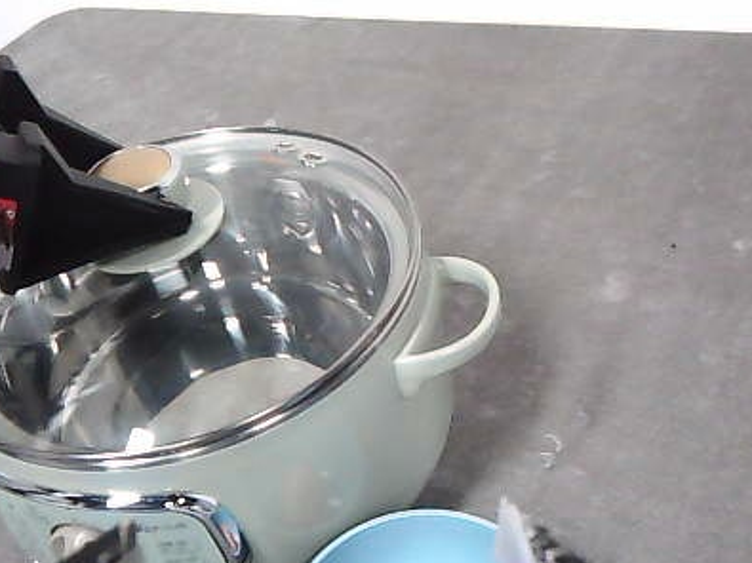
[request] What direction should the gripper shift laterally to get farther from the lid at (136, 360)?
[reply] right
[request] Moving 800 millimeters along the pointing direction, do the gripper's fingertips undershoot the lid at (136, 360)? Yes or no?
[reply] no
